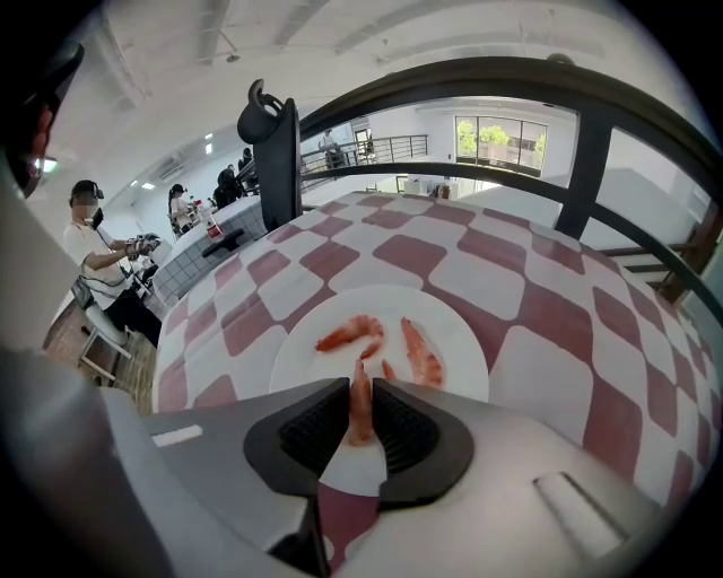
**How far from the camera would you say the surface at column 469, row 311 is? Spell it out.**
Thirteen centimetres

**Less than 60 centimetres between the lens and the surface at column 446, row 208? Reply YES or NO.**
YES

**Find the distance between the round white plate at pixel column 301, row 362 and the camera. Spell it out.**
Twelve centimetres

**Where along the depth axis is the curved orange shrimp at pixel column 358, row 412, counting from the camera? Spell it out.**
Ten centimetres

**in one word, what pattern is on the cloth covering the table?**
checkered

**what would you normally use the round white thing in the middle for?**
serving food

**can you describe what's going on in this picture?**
a gripper is reaching over a white plate of orange-pink shrimp, with one piece between its black fingers. the plate sits on a red and white checkered cloth, with a dark railing or frame just behind it. in the background there's a bright white room with a few people, one of them in a white shirt and dark cap on the left.

